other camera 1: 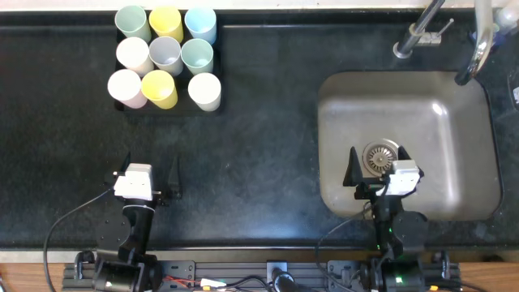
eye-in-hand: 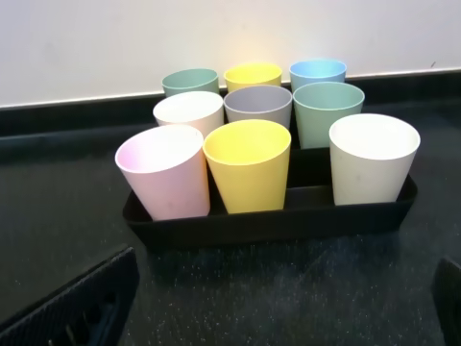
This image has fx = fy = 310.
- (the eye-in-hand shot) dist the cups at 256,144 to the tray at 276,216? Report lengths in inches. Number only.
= 3.0
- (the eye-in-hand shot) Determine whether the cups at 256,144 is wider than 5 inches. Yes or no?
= No.
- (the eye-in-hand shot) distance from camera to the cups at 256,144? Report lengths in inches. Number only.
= 11.9
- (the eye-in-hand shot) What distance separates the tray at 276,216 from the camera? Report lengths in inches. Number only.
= 10.5
